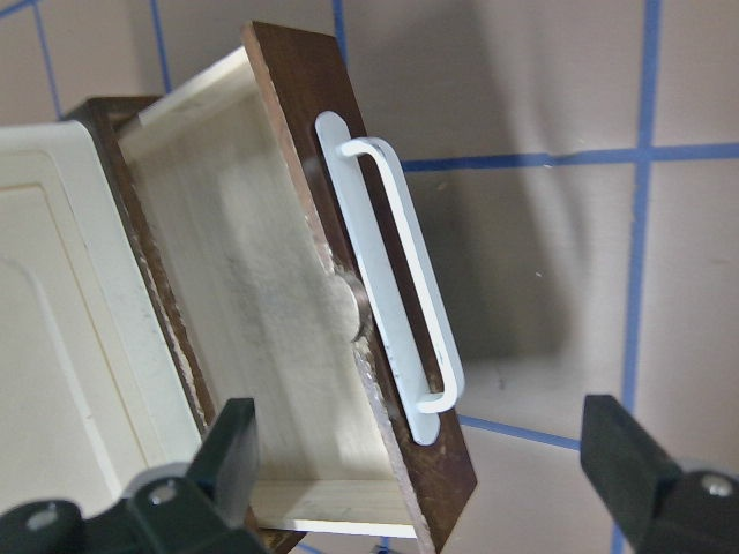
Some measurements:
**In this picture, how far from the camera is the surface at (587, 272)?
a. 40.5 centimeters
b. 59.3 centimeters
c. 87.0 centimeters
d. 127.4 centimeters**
a.

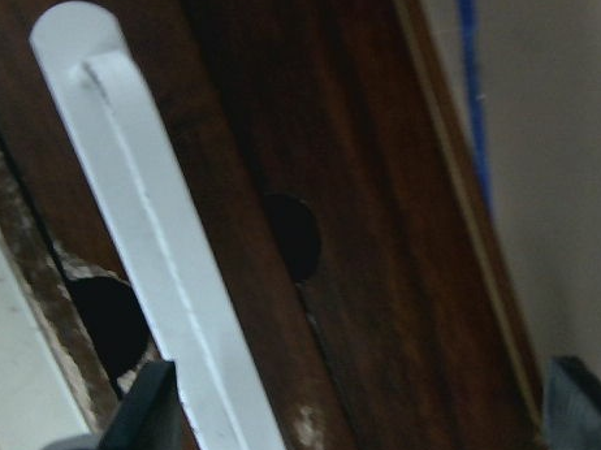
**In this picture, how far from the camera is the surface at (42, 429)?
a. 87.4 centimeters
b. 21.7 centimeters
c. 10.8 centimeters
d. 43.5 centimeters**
b.

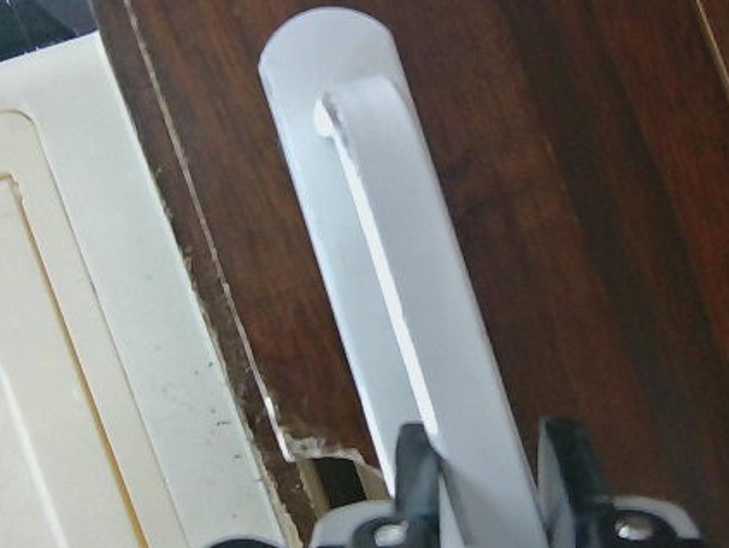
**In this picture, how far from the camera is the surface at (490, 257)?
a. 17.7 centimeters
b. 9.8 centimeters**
a.

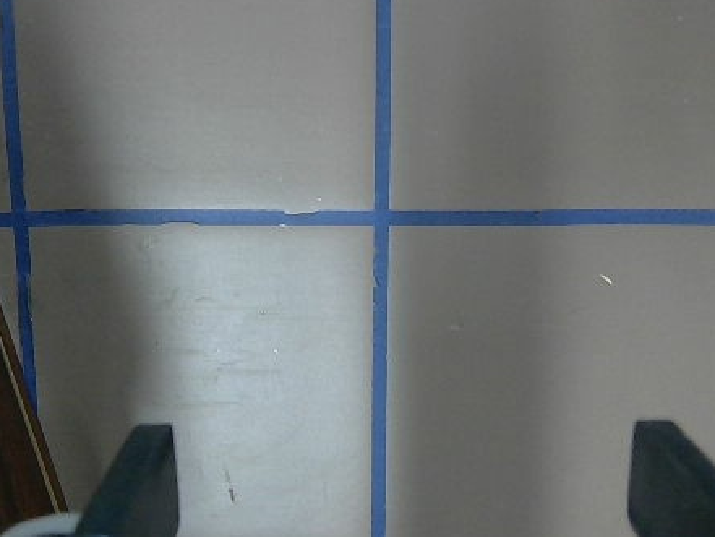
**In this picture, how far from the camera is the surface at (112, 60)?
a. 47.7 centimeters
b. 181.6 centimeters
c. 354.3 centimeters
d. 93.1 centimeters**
a.

